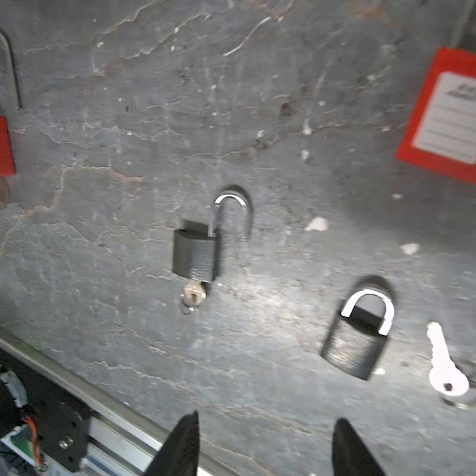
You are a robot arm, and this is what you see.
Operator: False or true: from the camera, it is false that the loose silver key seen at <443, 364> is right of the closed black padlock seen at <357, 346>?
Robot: false
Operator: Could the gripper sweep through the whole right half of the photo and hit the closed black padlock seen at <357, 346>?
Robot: yes
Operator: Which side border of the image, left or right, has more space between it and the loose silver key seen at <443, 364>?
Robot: left
